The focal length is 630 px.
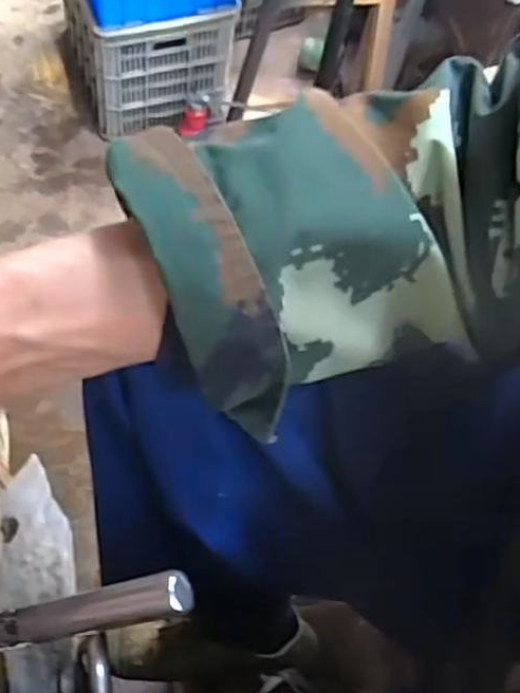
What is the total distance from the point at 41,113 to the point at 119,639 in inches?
70.30

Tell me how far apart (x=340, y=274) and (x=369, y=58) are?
1.972 metres

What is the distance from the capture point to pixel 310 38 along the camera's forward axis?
85.93 inches

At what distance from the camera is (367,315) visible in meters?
0.298

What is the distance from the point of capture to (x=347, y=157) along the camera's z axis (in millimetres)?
274

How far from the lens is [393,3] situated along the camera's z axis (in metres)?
1.908

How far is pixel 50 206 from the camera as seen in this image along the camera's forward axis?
1794 mm

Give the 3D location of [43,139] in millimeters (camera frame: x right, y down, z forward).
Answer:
(-653, -574, 1958)

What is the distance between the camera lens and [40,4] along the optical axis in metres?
2.336

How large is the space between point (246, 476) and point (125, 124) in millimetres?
1762

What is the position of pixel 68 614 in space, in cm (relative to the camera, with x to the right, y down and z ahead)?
(-8.7, 12.2, 25.8)

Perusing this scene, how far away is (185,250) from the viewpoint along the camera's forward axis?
24.2cm

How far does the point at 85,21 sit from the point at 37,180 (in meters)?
0.434

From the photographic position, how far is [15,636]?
263 mm

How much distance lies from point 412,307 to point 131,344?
125mm

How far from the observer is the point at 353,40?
2.242 m

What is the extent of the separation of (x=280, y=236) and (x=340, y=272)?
1.31 inches

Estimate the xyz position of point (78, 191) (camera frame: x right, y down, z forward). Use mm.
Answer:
(-521, -403, 1842)
